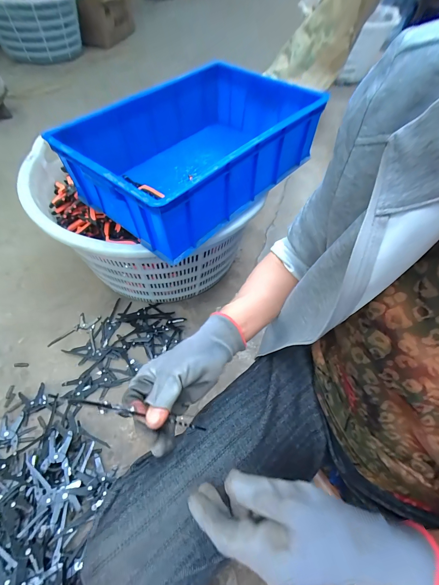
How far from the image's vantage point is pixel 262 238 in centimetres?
101.8

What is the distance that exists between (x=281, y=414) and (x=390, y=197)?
278 mm

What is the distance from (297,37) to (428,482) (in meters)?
1.58

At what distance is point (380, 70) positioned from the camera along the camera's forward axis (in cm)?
19.5

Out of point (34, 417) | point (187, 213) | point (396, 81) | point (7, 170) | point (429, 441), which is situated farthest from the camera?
point (7, 170)

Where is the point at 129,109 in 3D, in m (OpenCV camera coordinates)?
(-0.193, -0.392, 0.583)

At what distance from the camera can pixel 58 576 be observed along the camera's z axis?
467 mm

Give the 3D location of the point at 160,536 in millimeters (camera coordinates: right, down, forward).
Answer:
(-55, 226, 251)

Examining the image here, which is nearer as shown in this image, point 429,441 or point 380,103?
point 380,103

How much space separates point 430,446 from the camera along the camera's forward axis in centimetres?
22.6

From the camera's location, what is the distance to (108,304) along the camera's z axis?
0.84m

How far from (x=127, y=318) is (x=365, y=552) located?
2.380ft

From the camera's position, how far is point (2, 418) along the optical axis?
646 millimetres

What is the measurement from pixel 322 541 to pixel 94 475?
20.99 inches

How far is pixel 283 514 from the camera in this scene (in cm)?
20.4

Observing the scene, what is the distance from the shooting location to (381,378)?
0.759 feet

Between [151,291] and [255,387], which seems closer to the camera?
[255,387]

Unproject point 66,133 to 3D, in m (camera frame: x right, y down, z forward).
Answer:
(-0.318, -0.329, 0.563)

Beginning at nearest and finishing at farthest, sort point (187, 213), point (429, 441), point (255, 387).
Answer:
point (429, 441)
point (255, 387)
point (187, 213)

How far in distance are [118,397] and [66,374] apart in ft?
0.52

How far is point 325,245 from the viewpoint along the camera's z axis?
0.29 m

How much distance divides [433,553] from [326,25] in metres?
1.64

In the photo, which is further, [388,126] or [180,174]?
[180,174]
